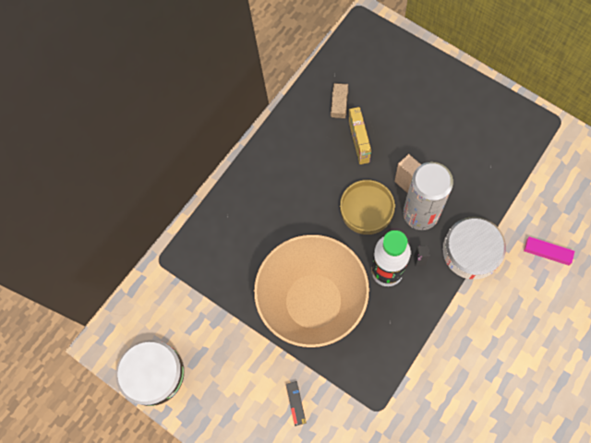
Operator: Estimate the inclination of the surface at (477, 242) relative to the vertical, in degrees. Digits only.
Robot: 90
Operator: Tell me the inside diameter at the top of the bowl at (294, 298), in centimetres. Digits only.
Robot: 14.4
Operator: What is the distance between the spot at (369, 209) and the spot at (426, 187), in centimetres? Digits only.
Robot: 14.9
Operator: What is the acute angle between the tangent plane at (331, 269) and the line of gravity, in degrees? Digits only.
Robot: 31
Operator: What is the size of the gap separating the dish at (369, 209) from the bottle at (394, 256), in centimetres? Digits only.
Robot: 3.5
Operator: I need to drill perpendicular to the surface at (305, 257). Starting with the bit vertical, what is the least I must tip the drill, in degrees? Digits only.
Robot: 63
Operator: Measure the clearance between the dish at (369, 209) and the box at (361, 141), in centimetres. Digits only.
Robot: 3.4
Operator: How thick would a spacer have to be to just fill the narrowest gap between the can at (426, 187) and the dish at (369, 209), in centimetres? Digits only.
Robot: 1.4
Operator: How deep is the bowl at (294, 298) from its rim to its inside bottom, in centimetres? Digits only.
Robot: 7.3
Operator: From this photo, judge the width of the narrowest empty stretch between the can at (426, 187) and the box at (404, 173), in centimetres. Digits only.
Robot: 1.0
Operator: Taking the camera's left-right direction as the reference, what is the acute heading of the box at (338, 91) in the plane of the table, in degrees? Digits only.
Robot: 84
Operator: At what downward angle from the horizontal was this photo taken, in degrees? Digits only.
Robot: 71
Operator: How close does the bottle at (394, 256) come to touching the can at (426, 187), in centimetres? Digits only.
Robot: 5.1
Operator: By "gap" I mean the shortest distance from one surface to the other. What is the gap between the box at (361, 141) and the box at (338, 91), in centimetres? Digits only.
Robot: 1.0
